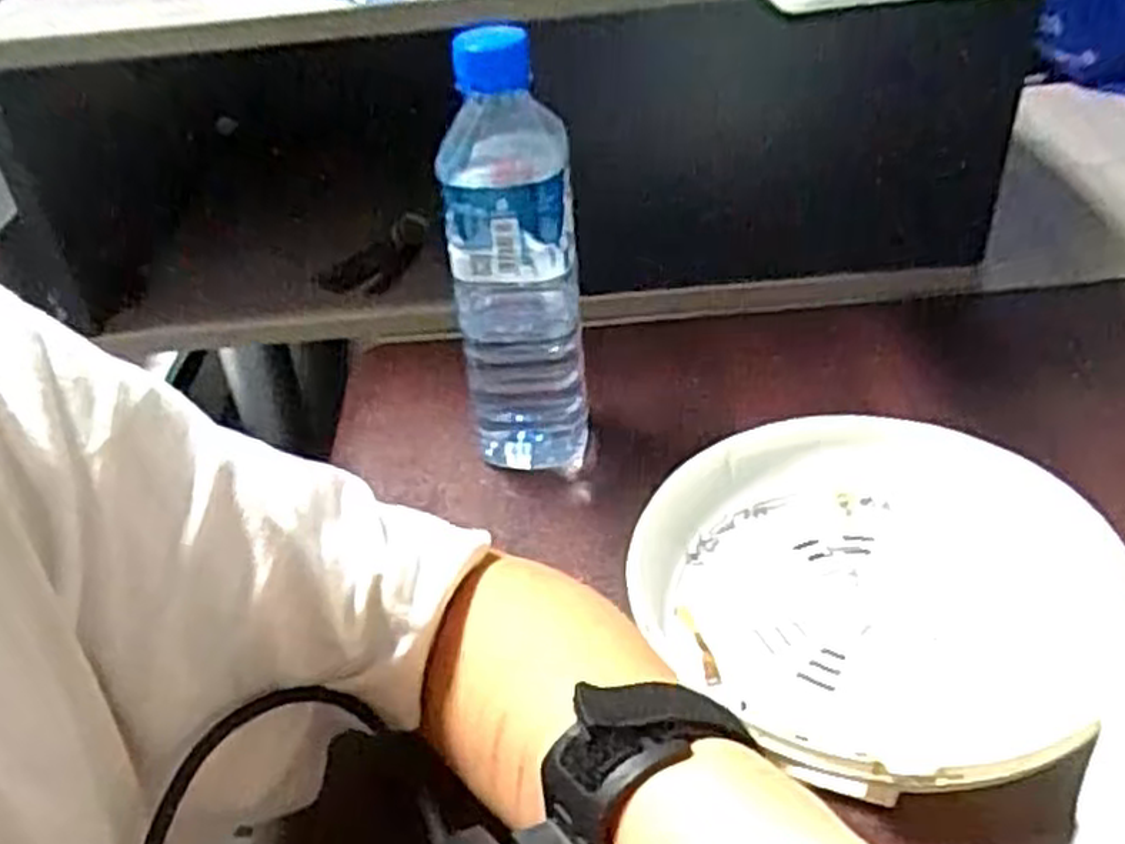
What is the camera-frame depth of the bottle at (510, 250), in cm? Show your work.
Edge pixels: (493, 25), (524, 472)
Actual span across the line of sight ≈ 21.9 cm
Apparent span = sqrt((524 - 493)^2 + (472 - 25)^2) = 448 px
Focal length ≈ 980 px
Distance = focal length * actual span / apparent span = 980 * 21.9 / 448 = 47.9 cm
